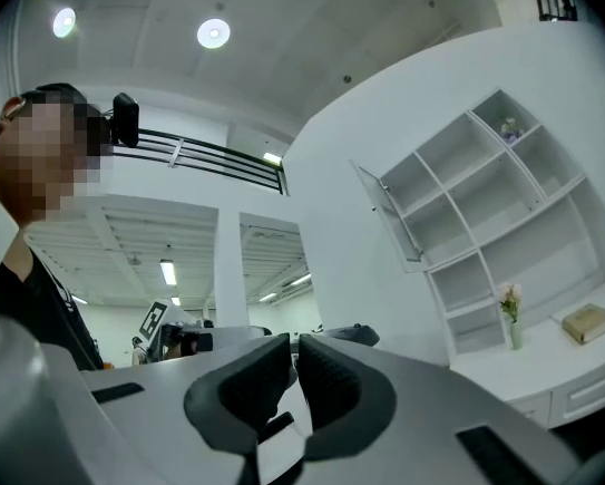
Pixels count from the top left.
Between pixel (350,209) and pixel (442,190), the greater distance from the camera belongs to pixel (350,209).
Of pixel (284,223) and the door at (393,222), the one in front from the camera's view is the door at (393,222).
Comparing pixel (389,294) and pixel (323,221), the smaller distance from the camera belongs to pixel (389,294).
